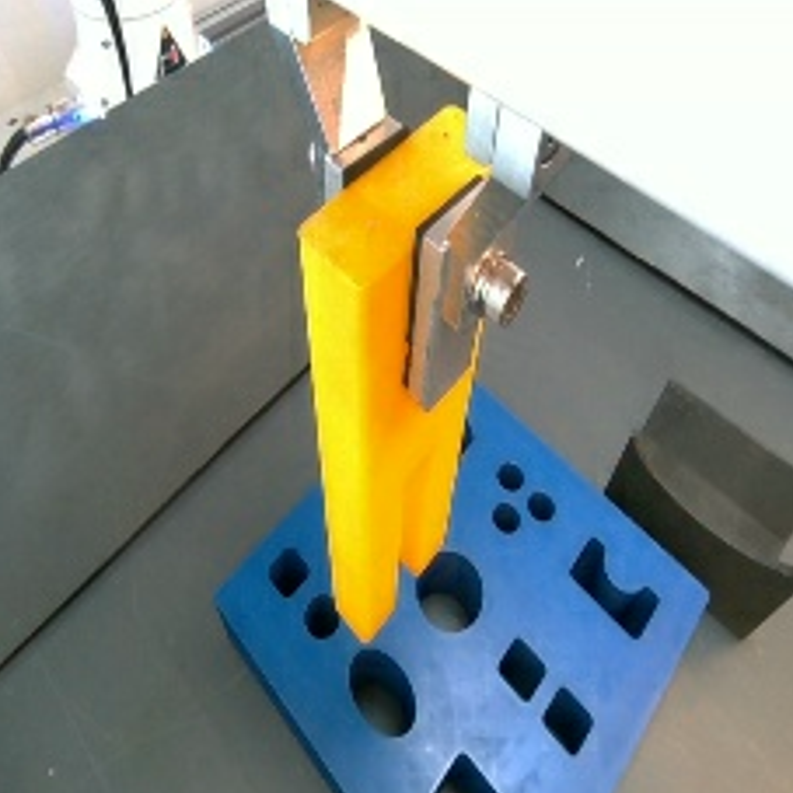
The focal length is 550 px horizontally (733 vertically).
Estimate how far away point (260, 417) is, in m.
0.48
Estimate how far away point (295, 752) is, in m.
0.35
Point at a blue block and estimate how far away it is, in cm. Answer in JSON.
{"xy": [483, 738], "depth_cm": 31.0}
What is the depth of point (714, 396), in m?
0.48
